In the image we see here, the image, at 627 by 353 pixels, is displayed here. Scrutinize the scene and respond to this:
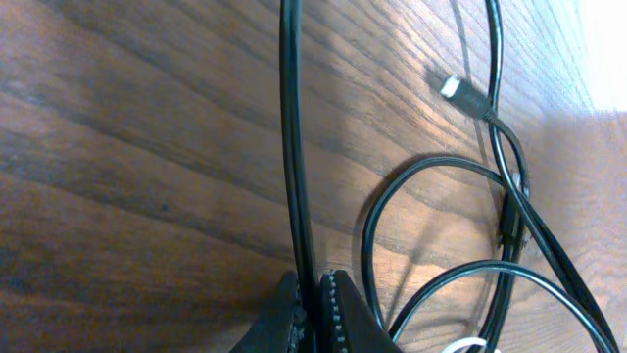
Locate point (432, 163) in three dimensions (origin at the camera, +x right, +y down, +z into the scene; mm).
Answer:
(52, -6, 141)

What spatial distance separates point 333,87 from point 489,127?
11.1cm

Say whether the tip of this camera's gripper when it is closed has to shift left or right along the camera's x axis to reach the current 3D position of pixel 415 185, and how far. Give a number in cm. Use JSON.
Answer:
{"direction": "right", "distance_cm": 4.4}

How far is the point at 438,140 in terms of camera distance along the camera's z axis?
0.148 meters

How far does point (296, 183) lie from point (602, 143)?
16.31 inches

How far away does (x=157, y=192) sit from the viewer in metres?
0.075

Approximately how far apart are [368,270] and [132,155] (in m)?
0.084

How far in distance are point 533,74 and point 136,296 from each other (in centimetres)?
26.1

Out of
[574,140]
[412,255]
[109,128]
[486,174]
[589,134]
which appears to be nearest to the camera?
[109,128]

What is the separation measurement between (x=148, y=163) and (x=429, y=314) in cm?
13.6

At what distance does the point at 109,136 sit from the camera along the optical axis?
0.069 m

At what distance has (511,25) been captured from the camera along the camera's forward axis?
194mm

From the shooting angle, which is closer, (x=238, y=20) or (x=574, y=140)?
(x=238, y=20)

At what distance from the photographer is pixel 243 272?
0.293 ft

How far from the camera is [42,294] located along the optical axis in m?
0.063

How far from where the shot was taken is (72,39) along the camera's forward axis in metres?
0.064

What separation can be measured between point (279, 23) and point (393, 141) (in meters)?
0.063

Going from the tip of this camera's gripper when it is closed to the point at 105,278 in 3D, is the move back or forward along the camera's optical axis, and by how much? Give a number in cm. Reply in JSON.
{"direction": "back", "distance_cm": 2.6}

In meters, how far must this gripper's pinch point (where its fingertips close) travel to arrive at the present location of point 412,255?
0.061

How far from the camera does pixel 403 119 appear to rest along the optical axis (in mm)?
131

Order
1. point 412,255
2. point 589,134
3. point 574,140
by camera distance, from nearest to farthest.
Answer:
point 412,255 → point 574,140 → point 589,134

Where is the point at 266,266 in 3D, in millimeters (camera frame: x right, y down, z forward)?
(-14, 26, 94)

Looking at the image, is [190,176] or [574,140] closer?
[190,176]

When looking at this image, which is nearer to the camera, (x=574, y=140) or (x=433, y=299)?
(x=433, y=299)

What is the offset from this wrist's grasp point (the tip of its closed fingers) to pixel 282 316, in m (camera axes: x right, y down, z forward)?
(-0.006, -0.004, -0.028)

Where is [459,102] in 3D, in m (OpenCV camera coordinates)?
(0.070, -0.036, 0.154)

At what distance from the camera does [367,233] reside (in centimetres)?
11.6
